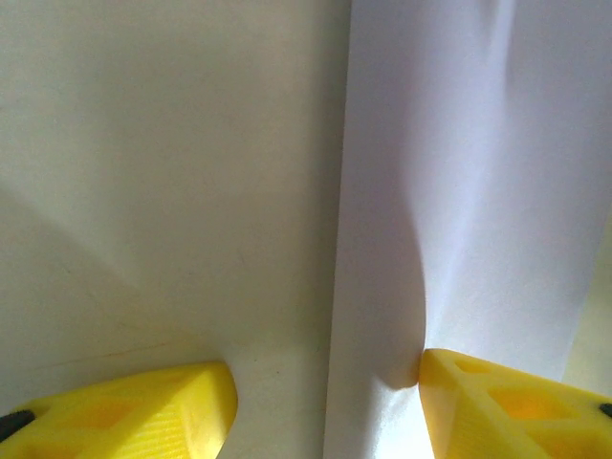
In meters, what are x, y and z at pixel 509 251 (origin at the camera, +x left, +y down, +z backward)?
(-0.052, 0.006, -0.097)

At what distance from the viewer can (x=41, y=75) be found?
0.174ft

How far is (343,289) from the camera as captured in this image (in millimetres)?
81

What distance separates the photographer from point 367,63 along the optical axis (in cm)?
6.9

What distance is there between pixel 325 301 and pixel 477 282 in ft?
0.141

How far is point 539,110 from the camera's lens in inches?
3.37

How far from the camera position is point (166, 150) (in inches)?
2.41

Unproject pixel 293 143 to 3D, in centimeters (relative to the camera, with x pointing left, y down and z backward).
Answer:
(0.2, -1.5, -6.8)

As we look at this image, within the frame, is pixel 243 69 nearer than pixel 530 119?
Yes

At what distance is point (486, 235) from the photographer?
9.3cm

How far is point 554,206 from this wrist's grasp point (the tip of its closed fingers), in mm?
74

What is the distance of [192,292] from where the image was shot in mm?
70

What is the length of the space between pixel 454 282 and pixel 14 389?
94 mm

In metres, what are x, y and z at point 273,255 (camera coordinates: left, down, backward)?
(0.006, 0.005, -0.073)

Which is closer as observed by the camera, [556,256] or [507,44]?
[507,44]

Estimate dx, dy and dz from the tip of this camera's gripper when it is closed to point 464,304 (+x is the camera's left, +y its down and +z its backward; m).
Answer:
(-0.039, -0.015, -0.003)

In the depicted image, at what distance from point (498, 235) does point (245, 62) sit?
2.89 inches

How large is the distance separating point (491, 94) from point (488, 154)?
0.013 meters

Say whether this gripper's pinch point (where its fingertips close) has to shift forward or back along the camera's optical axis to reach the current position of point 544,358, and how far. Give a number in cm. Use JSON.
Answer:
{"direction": "forward", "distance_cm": 1.9}

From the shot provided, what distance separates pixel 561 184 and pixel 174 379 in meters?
0.101

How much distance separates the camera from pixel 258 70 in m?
0.062

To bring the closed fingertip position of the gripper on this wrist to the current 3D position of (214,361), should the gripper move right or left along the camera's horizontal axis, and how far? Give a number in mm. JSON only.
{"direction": "left", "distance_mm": 20}

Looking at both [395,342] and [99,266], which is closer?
[99,266]

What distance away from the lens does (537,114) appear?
86 millimetres

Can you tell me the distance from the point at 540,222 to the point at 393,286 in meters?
0.045
